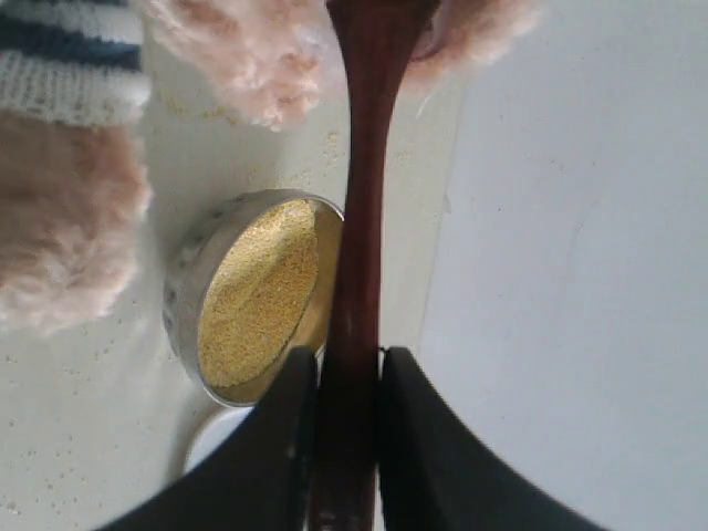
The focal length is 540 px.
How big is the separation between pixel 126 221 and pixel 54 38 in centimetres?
3.9

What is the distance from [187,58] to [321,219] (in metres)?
0.222

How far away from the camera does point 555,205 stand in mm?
559

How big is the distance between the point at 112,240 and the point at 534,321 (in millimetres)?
548

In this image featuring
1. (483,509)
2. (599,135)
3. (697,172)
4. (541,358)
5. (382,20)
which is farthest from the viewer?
(541,358)

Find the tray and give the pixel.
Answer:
[216, 437]

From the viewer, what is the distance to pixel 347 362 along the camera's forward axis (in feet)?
0.339

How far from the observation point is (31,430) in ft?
0.972

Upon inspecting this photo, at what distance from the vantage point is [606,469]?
1.883 feet

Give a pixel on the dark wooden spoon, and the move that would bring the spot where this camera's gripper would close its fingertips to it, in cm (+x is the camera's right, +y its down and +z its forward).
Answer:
(360, 221), offset (0.2, -3.6, -1.0)

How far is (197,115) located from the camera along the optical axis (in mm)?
319

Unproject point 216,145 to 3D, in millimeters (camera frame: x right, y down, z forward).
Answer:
(-83, -60, 337)

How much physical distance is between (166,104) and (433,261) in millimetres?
433

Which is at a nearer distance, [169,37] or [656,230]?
[169,37]

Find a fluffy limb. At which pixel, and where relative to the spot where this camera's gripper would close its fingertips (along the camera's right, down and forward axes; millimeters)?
(61, 221), offset (-57, -36, -11)

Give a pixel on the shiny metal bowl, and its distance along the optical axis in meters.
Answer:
(179, 290), 0.318 meters

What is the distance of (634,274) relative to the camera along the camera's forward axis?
0.520m

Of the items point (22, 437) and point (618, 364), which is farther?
point (618, 364)

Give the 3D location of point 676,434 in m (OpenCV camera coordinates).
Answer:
(0.307, 0.181, 0.521)

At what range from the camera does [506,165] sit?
1.925 ft

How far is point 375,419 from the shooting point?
10.4 cm
